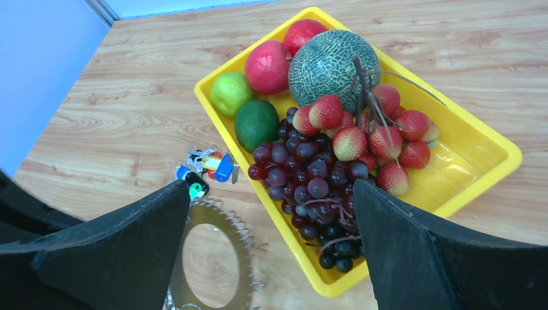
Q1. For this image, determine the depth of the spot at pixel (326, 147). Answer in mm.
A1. 321

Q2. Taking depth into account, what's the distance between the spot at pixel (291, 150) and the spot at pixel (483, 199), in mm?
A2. 227

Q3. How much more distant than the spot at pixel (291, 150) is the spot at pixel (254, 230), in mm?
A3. 65

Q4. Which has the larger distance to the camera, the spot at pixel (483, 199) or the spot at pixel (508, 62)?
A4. spot at pixel (508, 62)

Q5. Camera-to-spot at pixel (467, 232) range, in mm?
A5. 75

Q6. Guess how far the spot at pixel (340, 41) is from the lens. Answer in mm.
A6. 324

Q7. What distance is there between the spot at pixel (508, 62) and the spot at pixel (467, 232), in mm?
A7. 436

